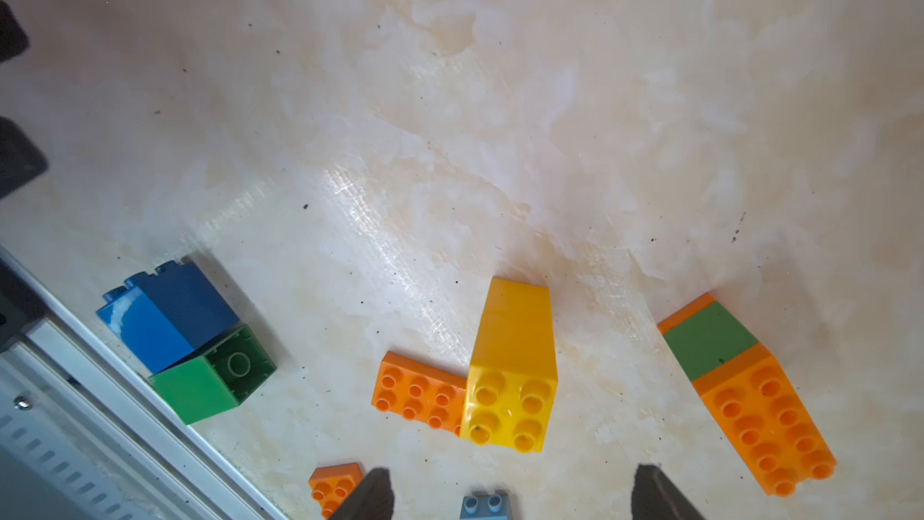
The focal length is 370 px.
Prompt: If the green brick at (208, 384) must end up exactly halfway across the photo, which way does it travel, left or right?
Response: right

Prompt: Should I advise someone starting from the green brick at (208, 384) to search to the left in the image for the yellow brick at (512, 382)?
Response: no

Prompt: Suppose I mirror this picture across its horizontal axis. Would the orange brick at (745, 391) then appear on the left or right?
Response: right

Prompt: If the yellow brick at (512, 382) were exchanged with the orange brick at (745, 391), would the yellow brick at (512, 382) have to travel rightward in the camera's view?
Response: yes

